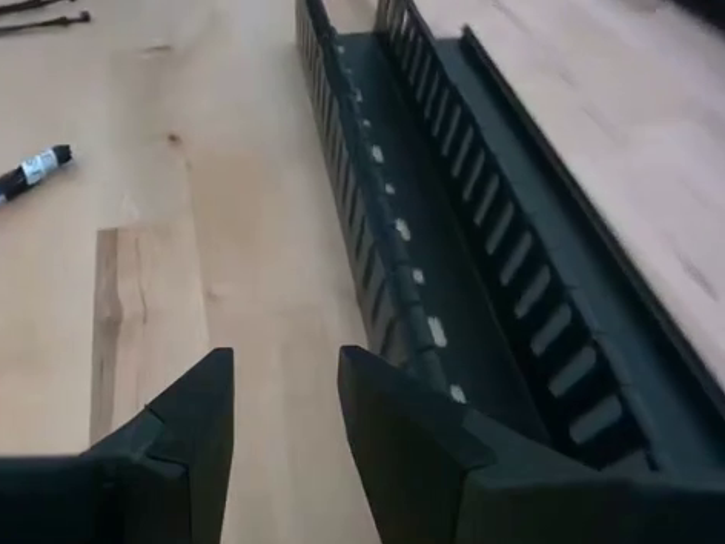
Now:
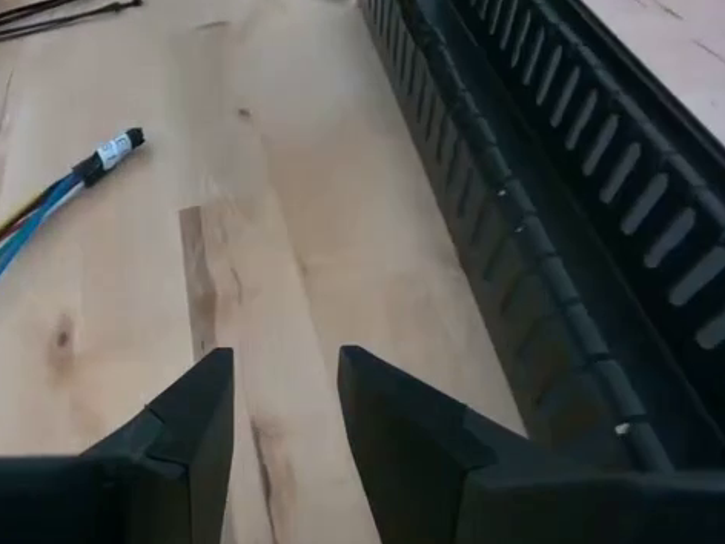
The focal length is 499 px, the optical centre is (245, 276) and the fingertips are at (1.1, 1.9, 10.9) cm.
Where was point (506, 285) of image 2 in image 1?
[384, 326]
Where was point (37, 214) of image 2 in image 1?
out of view
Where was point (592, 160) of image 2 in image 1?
[481, 211]
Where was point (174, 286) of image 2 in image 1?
[82, 305]
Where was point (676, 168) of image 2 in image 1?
[536, 229]
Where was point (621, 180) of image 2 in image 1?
[501, 233]
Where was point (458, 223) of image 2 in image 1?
[355, 263]
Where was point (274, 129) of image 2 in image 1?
[202, 158]
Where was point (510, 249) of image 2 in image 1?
[386, 294]
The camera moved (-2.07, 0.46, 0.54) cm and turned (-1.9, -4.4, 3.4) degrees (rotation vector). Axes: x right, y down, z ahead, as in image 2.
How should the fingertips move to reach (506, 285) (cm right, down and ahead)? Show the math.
In image 1: (384, 326)
Lens distortion: small
Corrected for the turn = (384, 326) rotated by (1.9, 4.4, -3.4) degrees = (428, 301)
Disparity in x = 428 - 506 = -78 px
Pixels from centre = 428 - 245 = 183 px
Depth = (focal length * move right - pixels from centre * move ahead) / disparity = (499 * (-2.07) - 183 * 0.54) / (-78) = (-1032.93 - 98.82) / (-78) = -1131.75 / (-78) = 14.5 cm
Right of the camera = (x - centre x) * depth / focal length = (506 - 245) * 14.5 / 499 = 7.6 cm
Down from the camera = (y - centre y) * depth / focal length = (285 - 276) * 14.5 / 499 = 0.3 cm
Offset = (right, down, depth) - fingertips = (7.6, 0.3, 14.5) - (1.1, 1.9, 10.9) = (6.5, -1.6, 3.6) cm
Between the fingers? no
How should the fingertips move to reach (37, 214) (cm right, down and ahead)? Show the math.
In image 1: out of view, so can't triangulate
Depth ≈ 22.4 cm
Right of the camera = (x - centre x) * depth / focal length = (37 - 245) * 22.4 / 499 = -9.3 cm
Down from the camera = (y - centre y) * depth / focal length = (214 - 276) * 22.4 / 499 = -2.8 cm
Offset = (right, down, depth) - fingertips = (-9.3, -2.8, 22.4) - (1.1, 1.9, 10.9) = (-10.4, -4.7, 11.5) cm
Between the fingers? no
